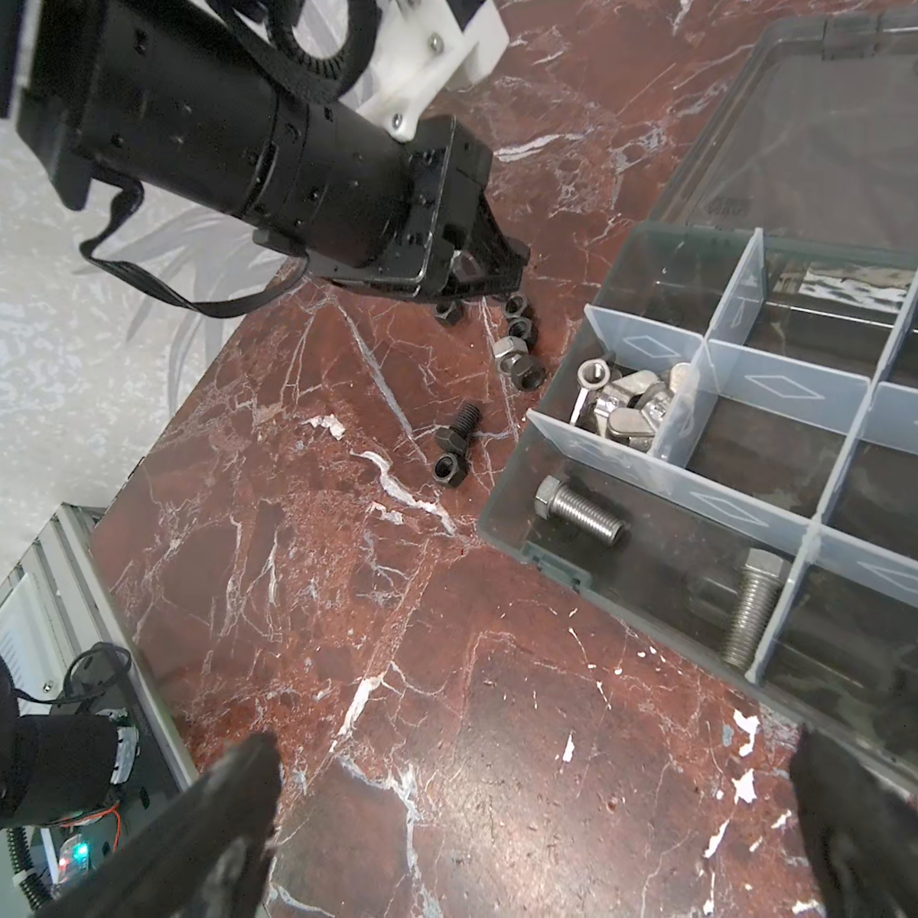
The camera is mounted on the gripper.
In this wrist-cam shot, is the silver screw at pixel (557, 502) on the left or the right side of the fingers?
To center on the silver screw at pixel (557, 502), the arm must translate right.
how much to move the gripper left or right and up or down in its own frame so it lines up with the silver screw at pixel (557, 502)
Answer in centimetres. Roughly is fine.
In the gripper's own frame, pointing the fingers straight at the silver screw at pixel (557, 502) calls for a shift of 2 centimetres to the right and 6 centimetres down.
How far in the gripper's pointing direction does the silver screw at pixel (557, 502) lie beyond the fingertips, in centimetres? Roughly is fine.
The axial distance from the jaws to the silver screw at pixel (557, 502) is 19 centimetres.
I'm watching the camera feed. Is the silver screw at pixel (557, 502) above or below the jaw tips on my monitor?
In the photo, the silver screw at pixel (557, 502) is above the jaw tips.
